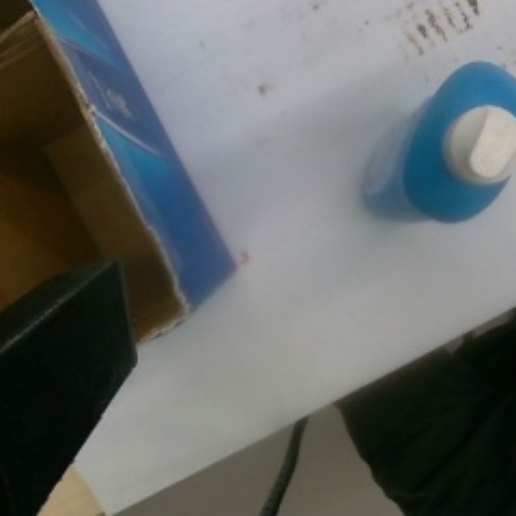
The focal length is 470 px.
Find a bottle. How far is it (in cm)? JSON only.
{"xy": [446, 158], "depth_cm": 20.4}
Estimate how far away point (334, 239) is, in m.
0.388
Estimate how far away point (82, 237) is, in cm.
36.2
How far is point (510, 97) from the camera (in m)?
0.222
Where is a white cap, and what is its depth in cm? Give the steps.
Location: (486, 134)
Endpoints: (464, 181), (501, 108)
Size in pixels = √((501 - 464)² + (181 - 108)²) = 82 px
Actual size ≈ 3.4 cm
Distance = focal length × actual size / size in pixels = 470 × 3.4 / 82 = 19.5 cm
